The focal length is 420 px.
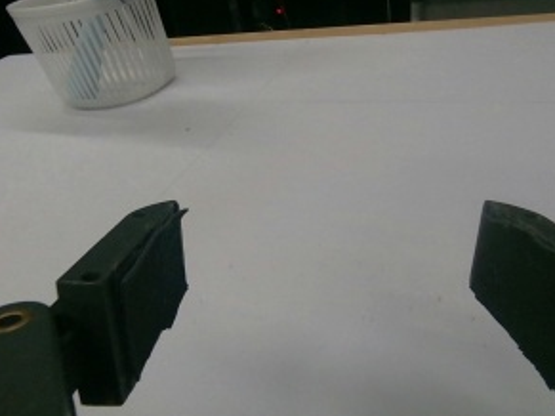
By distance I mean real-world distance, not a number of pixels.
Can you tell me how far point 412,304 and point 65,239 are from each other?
0.660ft

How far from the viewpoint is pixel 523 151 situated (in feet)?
0.75

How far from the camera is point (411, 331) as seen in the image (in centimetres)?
15.9

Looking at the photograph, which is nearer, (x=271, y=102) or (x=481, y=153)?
(x=481, y=153)

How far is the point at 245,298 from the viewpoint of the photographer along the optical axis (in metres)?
0.19

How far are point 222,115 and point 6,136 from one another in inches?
8.60

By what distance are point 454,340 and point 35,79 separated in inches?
22.67

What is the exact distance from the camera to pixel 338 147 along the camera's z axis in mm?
270

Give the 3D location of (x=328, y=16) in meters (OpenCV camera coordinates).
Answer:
(0.209, -0.773, 1.674)

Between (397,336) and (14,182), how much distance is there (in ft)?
1.00

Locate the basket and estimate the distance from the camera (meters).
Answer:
[96,50], 0.367 meters

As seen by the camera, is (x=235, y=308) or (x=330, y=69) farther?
(x=330, y=69)

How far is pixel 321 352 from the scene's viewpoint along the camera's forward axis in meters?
0.16

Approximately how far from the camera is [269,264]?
0.663 ft

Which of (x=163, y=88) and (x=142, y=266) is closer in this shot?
(x=142, y=266)

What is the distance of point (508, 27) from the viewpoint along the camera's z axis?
0.37 m

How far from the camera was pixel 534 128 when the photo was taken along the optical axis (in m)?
0.24

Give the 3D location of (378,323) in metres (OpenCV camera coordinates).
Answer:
(0.041, 0.047, 0.165)
